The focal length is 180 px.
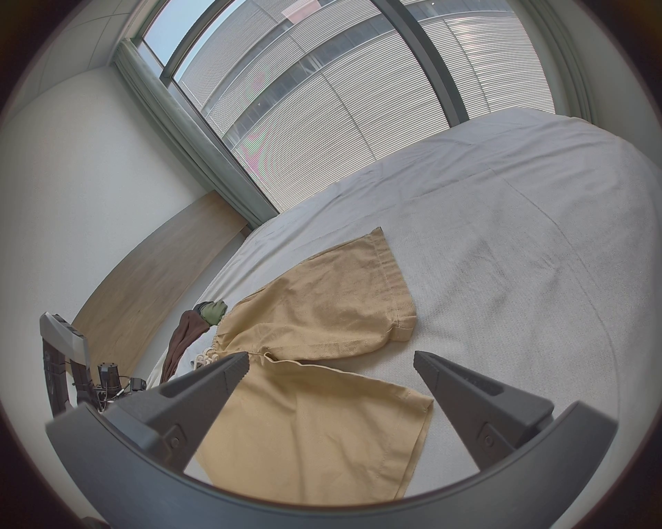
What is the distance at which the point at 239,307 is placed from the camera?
382mm

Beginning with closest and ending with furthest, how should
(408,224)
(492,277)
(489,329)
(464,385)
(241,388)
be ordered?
(464,385), (489,329), (492,277), (241,388), (408,224)

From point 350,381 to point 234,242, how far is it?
1.39 m

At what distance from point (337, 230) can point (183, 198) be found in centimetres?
129.3

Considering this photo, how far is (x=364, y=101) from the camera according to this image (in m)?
0.75

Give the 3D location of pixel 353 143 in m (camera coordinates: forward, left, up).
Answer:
(0.926, -0.135, 0.716)

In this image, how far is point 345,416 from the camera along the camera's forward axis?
13.6 centimetres

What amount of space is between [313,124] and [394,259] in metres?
1.07

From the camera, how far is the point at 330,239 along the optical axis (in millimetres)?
432

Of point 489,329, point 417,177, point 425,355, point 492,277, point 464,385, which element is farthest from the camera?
point 417,177

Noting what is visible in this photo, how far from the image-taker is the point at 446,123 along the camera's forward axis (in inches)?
27.93

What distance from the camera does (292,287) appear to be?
1.143 feet

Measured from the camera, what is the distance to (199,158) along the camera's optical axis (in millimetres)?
985

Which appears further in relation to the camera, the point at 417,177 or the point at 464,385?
the point at 417,177

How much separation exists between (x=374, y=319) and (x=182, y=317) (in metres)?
0.70

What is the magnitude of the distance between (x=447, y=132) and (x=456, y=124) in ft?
0.70

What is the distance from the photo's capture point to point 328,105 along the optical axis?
81.1 centimetres

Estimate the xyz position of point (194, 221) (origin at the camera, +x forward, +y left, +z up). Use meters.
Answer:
(1.014, 0.921, 0.293)

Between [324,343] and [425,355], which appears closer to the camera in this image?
[425,355]

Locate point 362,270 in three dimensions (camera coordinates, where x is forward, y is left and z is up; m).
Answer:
(0.270, -0.050, -0.009)

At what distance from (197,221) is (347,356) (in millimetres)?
1323

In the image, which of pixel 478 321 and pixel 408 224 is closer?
pixel 478 321

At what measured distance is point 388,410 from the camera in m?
0.12
